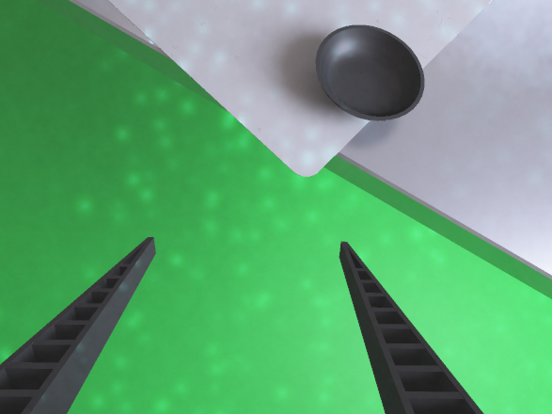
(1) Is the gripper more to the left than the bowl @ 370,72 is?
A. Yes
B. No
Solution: A
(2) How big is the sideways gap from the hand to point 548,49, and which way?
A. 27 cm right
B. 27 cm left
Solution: A
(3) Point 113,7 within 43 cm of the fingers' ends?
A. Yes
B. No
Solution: A
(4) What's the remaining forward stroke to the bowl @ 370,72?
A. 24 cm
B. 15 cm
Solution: B
